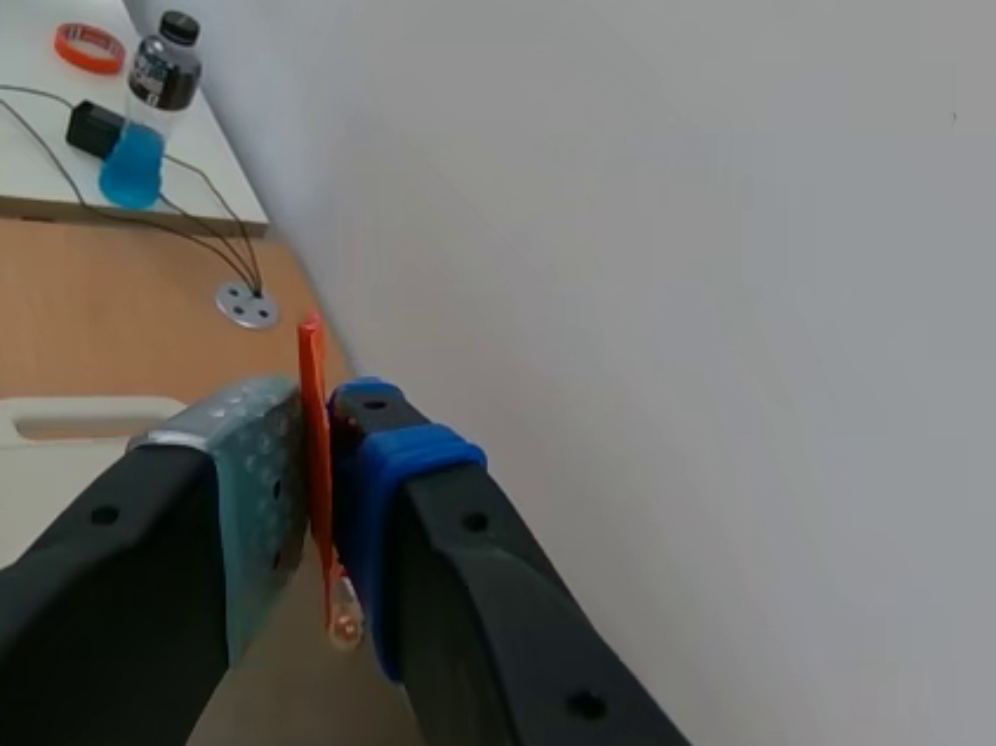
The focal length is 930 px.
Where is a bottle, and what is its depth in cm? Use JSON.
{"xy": [166, 67], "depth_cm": 93.2}
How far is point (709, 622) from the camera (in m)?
0.69
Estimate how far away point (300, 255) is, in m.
1.13
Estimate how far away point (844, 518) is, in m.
0.61
